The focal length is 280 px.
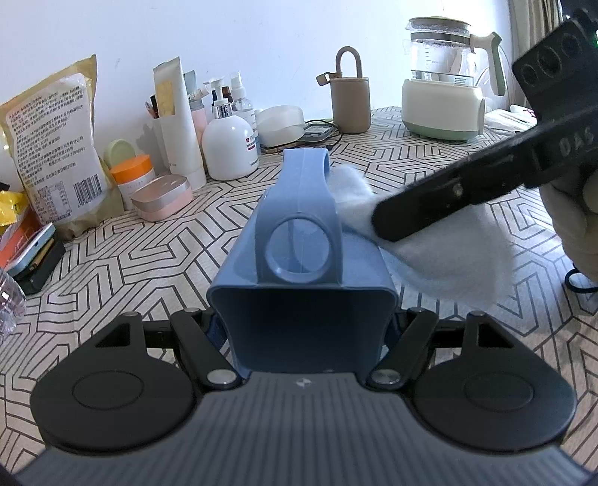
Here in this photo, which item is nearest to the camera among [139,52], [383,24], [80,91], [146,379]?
[146,379]

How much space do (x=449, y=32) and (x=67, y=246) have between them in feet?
2.14

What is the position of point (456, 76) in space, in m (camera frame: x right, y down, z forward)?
(0.257, -0.255, 0.356)

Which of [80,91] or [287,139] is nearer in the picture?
[80,91]

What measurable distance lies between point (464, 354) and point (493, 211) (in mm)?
239

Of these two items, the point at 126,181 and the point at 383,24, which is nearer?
the point at 126,181

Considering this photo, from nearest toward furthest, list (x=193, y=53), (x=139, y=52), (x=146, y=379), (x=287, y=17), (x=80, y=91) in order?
(x=146, y=379), (x=80, y=91), (x=139, y=52), (x=193, y=53), (x=287, y=17)

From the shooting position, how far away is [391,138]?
45.1 cm

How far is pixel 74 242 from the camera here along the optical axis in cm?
27.4

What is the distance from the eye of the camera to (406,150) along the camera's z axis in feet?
1.29

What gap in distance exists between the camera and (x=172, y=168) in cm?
33.4

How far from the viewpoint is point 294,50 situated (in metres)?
0.50

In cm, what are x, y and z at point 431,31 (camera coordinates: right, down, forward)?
(21.6, -33.3, 33.6)

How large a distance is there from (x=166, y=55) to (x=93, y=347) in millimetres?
488

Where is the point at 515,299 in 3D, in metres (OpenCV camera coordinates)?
(0.148, 0.047, 0.147)

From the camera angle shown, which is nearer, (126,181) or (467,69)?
(126,181)

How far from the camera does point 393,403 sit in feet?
0.17

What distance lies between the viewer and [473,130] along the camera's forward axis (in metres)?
0.39

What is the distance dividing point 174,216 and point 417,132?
1.361 feet

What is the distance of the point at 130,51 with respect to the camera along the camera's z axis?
1.073 ft

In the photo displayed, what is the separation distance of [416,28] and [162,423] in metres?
0.55

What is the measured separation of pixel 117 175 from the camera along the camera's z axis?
30.2 cm

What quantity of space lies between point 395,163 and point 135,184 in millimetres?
346
